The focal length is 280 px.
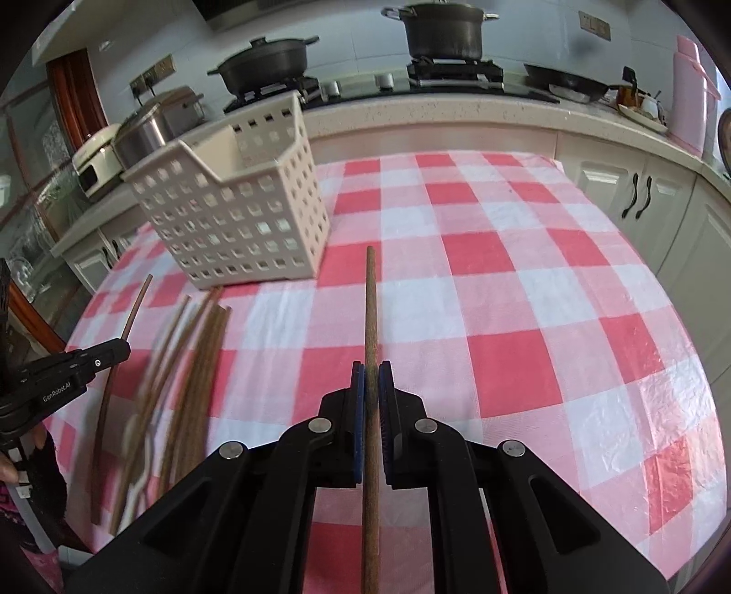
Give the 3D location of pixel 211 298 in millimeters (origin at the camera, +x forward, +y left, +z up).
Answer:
(247, 153, 4)

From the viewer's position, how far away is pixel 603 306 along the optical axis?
16.9 centimetres

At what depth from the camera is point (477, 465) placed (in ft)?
0.20

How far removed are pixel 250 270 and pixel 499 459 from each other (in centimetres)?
23.4

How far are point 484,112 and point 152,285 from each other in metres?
0.54

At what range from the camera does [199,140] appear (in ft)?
0.67

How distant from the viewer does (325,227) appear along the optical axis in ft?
0.86

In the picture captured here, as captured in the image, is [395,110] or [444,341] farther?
[395,110]

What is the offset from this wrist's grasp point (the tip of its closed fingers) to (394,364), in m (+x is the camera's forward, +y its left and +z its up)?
(0.045, -0.016, -0.003)

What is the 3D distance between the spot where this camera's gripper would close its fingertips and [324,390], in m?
0.05

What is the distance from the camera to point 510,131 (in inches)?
14.39

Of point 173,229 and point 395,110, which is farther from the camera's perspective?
point 395,110

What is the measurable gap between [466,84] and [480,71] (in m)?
0.05

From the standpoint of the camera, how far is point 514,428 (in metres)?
0.13

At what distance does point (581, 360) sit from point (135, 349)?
0.40 m

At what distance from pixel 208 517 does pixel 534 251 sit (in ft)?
0.90

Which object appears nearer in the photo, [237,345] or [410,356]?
[410,356]

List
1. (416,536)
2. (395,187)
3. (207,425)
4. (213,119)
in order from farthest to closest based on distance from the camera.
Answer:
1. (213,119)
2. (395,187)
3. (207,425)
4. (416,536)

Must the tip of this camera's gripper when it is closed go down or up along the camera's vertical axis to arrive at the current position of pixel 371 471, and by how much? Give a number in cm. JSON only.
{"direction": "down", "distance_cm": 3.3}

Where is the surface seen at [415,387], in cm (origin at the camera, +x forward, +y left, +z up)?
(16.2, -2.9, -5.1)

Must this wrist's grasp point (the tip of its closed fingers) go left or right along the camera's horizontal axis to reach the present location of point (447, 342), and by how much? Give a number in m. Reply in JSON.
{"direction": "right", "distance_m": 0.051}

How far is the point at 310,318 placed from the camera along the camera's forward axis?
0.21 meters

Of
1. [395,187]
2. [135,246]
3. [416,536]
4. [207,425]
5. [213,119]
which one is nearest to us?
[416,536]

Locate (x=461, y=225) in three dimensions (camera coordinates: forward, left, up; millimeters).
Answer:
(261, -93, 76)

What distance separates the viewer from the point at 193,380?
183mm

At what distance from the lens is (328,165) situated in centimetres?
43.1

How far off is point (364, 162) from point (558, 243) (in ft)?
1.03
